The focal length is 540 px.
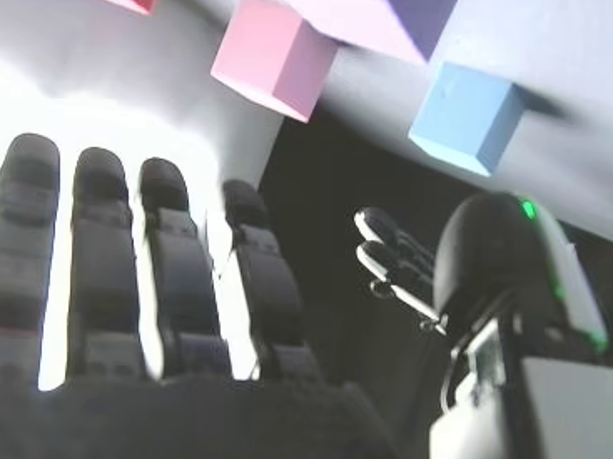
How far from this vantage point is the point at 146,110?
54.8cm

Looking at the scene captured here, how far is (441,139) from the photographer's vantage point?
1.199ft

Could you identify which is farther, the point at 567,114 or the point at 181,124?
the point at 181,124

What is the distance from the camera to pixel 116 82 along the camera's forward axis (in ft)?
1.647

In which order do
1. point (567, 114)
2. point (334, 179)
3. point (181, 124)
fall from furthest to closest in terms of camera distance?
1. point (334, 179)
2. point (181, 124)
3. point (567, 114)

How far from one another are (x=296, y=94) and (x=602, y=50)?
0.834 feet

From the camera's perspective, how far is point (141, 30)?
1.660 feet

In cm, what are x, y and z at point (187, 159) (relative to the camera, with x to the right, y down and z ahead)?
(-13.7, -7.9, 62.6)

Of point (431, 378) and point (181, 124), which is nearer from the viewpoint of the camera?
point (181, 124)

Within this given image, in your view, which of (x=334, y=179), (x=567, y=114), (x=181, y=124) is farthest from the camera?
(x=334, y=179)

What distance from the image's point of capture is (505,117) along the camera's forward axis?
0.358 metres

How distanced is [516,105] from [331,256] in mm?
553

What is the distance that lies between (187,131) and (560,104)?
392 millimetres

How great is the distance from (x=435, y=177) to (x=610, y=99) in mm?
573

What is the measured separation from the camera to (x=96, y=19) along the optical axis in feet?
1.516

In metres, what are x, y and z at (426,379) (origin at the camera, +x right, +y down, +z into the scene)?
(0.220, 0.273, 0.954)

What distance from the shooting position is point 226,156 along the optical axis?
26.95 inches

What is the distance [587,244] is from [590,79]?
0.599 meters

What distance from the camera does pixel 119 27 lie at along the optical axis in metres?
0.485

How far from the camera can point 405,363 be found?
3.104 feet

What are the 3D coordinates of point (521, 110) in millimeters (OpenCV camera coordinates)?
(144, -78, 375)

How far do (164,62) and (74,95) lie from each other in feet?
0.340
